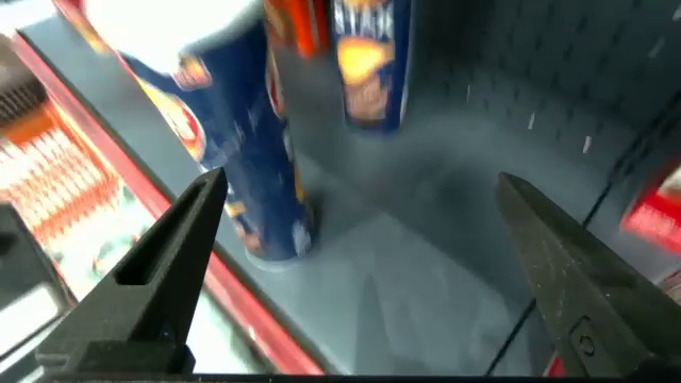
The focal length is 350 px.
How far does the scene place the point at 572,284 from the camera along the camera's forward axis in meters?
0.081

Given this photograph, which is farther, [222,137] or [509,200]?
[222,137]

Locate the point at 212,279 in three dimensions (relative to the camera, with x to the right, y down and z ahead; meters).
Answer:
(-0.110, 0.075, 0.297)

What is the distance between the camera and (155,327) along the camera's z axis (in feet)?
0.238

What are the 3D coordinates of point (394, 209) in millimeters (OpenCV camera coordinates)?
(50, 16, 322)

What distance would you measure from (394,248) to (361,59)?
0.570 feet

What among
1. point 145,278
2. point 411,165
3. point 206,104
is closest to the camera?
point 145,278

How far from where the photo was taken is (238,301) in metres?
0.285

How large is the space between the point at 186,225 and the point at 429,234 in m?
0.243

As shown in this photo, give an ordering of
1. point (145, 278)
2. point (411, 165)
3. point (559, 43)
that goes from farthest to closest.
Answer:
point (411, 165)
point (559, 43)
point (145, 278)

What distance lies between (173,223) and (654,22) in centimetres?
31.7

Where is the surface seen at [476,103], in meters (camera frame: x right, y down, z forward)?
(0.147, -0.096, 0.374)

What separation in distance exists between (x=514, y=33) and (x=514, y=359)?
0.264m

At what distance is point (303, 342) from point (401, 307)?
0.081m

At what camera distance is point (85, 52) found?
0.566 metres

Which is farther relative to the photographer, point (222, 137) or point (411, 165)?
point (411, 165)

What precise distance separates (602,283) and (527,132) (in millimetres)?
316

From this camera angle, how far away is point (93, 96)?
495mm

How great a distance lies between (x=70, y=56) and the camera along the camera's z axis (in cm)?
56.6

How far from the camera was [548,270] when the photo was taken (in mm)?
91

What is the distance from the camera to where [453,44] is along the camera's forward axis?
0.351m

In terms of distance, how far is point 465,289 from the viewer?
0.887 feet

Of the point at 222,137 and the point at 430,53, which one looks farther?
the point at 430,53
